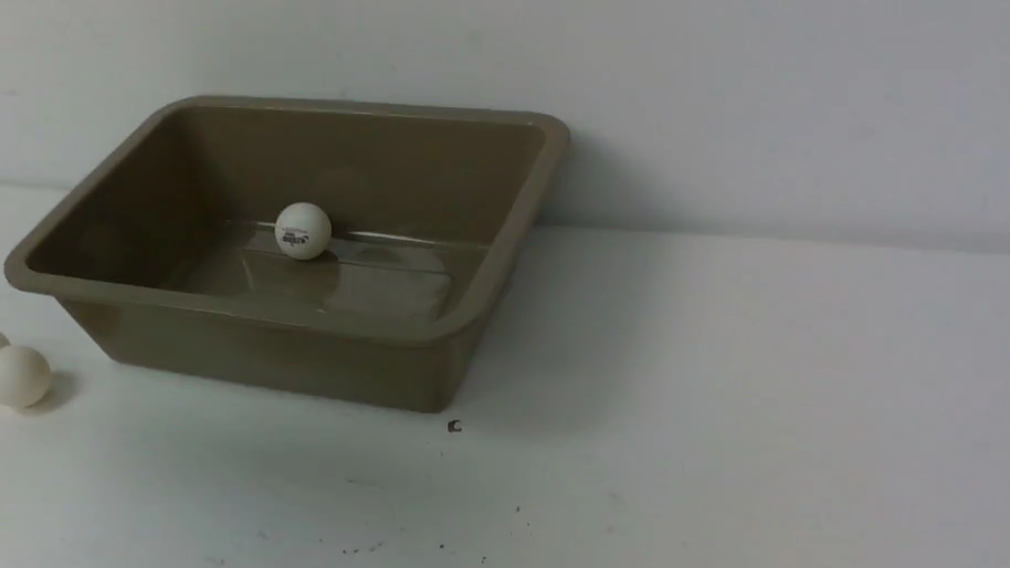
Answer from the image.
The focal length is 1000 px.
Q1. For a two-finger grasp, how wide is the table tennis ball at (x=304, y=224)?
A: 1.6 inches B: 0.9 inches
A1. A

